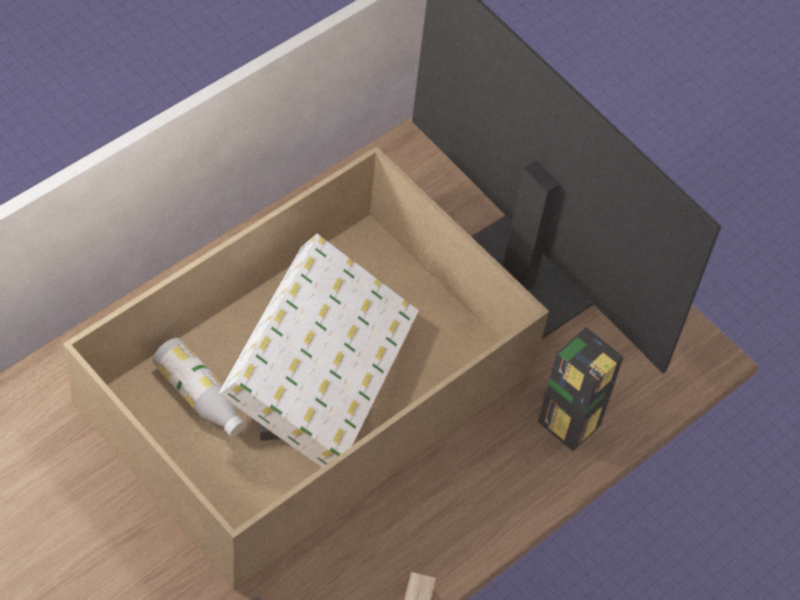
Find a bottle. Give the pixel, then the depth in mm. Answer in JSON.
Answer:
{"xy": [197, 385], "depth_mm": 2689}

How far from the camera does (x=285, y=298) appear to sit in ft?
8.756

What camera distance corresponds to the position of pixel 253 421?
107.23 inches

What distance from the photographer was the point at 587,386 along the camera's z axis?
2588 millimetres

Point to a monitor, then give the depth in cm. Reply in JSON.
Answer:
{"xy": [560, 182], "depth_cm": 267.1}

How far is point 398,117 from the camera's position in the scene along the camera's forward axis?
10.679 feet

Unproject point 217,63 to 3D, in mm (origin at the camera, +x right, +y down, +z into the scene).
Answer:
(-433, -561, 4211)

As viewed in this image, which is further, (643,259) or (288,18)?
(288,18)

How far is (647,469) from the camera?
12.081ft

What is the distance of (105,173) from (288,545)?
63.8 centimetres

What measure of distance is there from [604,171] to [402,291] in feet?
1.527

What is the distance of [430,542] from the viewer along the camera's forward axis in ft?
8.644

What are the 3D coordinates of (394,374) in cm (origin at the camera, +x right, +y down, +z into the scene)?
(-0.9, 11.7, 278.9)

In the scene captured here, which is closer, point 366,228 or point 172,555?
point 172,555

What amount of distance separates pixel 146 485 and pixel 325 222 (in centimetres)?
52.8

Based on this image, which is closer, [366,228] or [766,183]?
[366,228]

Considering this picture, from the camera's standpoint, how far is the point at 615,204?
257.8cm

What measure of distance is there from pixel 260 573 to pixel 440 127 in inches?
31.06

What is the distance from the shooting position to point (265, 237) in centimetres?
276.4
